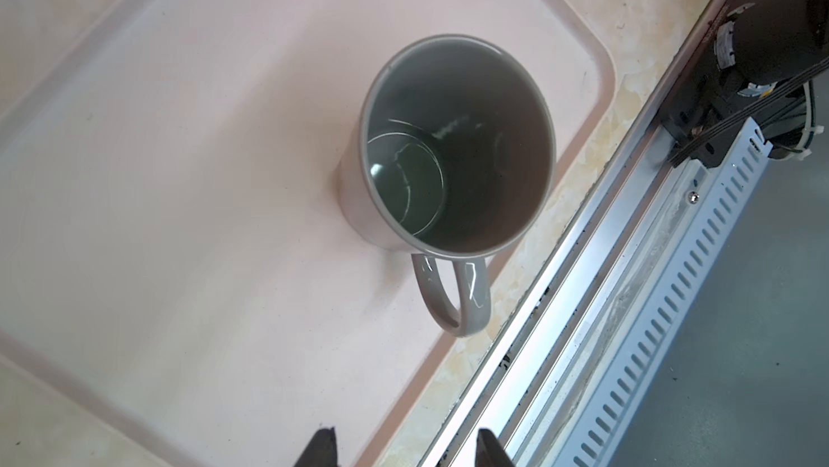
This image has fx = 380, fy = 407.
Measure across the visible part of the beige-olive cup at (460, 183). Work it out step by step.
Real size ≈ 7.9 cm
Opposite edges: (353, 133), (534, 218)
Size in pixels = √((534 - 353)² + (218 - 133)²) = 200 px
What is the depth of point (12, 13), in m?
0.203
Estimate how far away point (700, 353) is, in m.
0.319
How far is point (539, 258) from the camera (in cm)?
28.3
